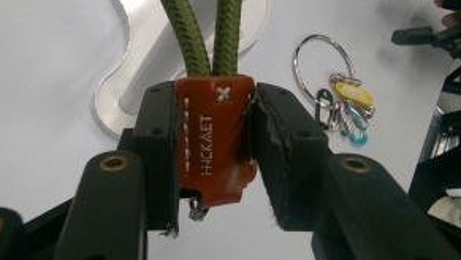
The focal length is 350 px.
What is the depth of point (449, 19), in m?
0.454
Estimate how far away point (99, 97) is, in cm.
27.0
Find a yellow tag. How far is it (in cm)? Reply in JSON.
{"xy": [352, 92], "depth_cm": 37.9}
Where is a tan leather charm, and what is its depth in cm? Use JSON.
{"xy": [216, 164], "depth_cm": 9.6}
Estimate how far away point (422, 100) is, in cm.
44.6
